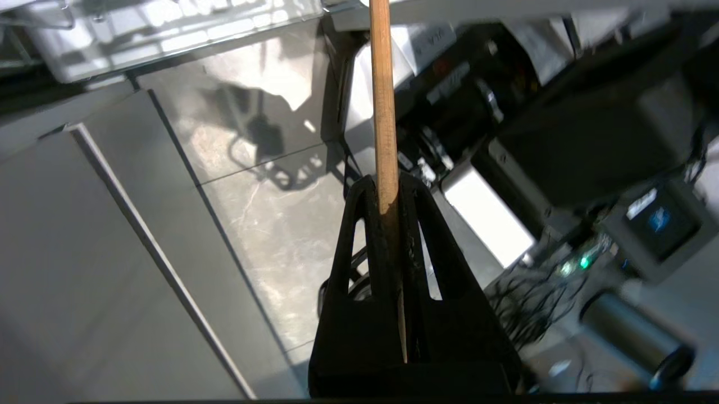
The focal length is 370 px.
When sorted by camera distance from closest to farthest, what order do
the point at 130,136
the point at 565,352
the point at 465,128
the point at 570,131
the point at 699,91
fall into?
the point at 699,91 → the point at 570,131 → the point at 130,136 → the point at 465,128 → the point at 565,352

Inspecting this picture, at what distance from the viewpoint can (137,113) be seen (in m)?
0.587

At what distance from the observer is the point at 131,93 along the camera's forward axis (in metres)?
0.602

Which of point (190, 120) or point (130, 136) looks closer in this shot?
point (130, 136)

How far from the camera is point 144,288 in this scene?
395mm

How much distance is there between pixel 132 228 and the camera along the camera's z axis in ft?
1.369

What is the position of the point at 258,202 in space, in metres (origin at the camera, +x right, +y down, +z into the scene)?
(-0.260, -0.019, 0.983)

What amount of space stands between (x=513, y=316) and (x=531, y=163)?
123.0 centimetres

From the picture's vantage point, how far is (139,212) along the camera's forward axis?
0.455 metres

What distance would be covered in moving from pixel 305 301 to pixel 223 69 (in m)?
0.720

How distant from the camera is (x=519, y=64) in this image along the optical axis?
0.751 metres

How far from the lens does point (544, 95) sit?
458 millimetres

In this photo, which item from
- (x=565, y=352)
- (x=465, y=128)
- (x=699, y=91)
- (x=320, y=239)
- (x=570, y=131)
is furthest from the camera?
(x=565, y=352)

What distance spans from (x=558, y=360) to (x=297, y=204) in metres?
1.561

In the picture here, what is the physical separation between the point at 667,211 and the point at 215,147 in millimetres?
867

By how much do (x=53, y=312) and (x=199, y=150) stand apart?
67.9 centimetres

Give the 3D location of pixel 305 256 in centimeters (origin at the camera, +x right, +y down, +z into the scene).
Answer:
(-14.9, 14.1, 110.0)

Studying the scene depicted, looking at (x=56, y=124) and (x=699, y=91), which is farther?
(x=56, y=124)

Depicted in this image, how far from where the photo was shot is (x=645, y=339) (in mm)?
1385

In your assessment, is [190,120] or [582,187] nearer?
[582,187]

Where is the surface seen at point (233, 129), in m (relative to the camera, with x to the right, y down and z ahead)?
(-0.293, -0.192, 0.884)

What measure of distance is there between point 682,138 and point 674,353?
1553 mm

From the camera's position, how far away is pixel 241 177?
37.02 inches
